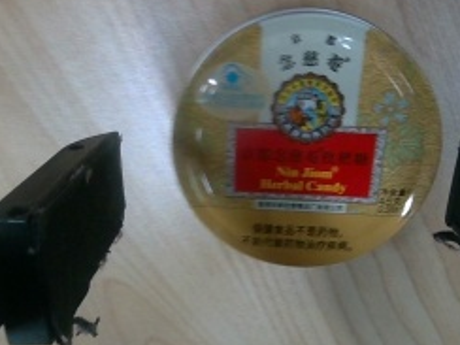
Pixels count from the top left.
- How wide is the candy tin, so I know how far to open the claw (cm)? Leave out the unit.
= 6.8
